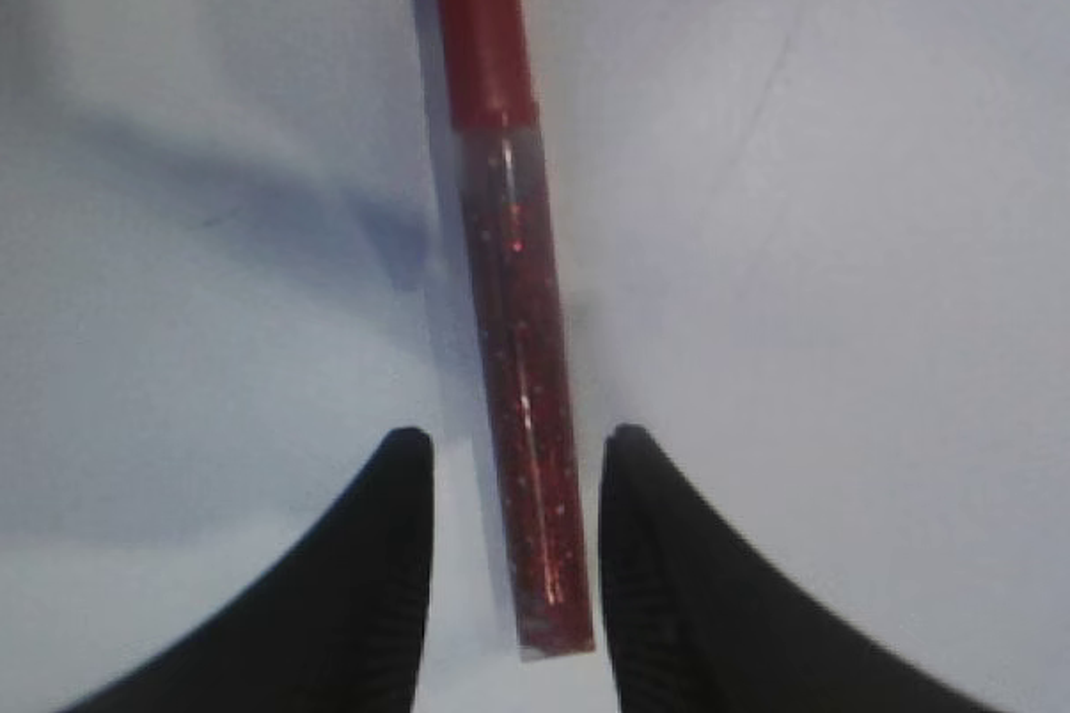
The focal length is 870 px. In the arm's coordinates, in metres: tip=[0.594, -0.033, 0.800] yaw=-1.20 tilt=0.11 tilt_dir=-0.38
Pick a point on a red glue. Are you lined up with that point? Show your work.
Red glue: at (508, 270)
Going straight down, the gripper lands at: (506, 410)
Gap right in the image ~ 0.001 m
Gap up in the image ~ 0.023 m
Image right, in the arm's axes = (cos(yaw), sin(yaw)) = (cos(-1.20), sin(-1.20)) = (0.362, -0.932)
Image up, in the arm's axes = (-sin(yaw), cos(yaw)) = (0.932, 0.362)
Move = gap right * image right + gap up * image up = 0.001 * (0.362, -0.932) + 0.023 * (0.932, 0.362) = (0.022, 0.007) m
Goal = tip + move = (0.594, -0.033) + (0.022, 0.007) = (0.616, -0.026) m
Length of the move = sqrt(0.022**2 + 0.007**2) = 0.023 m
Lined up (within 0.02 m)? 0.023 >= 0.02, so no
